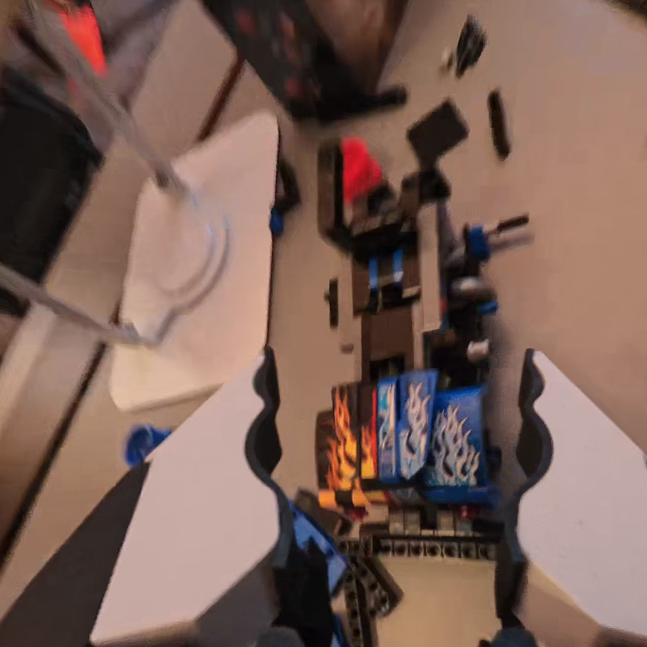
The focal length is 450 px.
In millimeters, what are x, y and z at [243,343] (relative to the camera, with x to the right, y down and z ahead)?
(-50, 18, 320)

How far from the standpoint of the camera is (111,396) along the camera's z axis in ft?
1.289

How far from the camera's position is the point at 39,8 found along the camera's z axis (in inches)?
12.06

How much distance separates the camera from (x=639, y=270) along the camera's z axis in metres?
0.183

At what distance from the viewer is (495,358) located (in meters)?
0.207

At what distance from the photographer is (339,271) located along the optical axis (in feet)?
0.887

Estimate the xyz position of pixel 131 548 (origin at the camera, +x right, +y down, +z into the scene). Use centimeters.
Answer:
(-3.0, 3.7, 7.3)

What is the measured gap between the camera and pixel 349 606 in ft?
0.638

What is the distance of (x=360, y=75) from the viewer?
32.4 centimetres

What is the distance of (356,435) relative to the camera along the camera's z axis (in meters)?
0.165

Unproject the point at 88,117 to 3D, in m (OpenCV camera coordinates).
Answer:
(-1.197, -1.033, 2.883)

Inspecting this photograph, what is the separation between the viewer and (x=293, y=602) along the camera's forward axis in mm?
197

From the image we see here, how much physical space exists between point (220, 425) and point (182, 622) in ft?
0.150

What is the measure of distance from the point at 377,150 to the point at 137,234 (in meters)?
0.249
